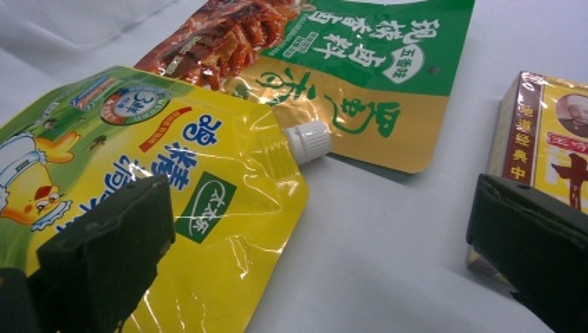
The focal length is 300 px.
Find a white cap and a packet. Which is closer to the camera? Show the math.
White cap: at (309, 136), depth ≈ 15.8 cm
Packet: at (346, 63), depth ≈ 21.3 cm
Compare the depths: 15.8 < 21.3
Closer to the camera: white cap
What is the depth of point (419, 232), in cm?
14.8
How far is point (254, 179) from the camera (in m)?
0.150
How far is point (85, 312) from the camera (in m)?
0.056
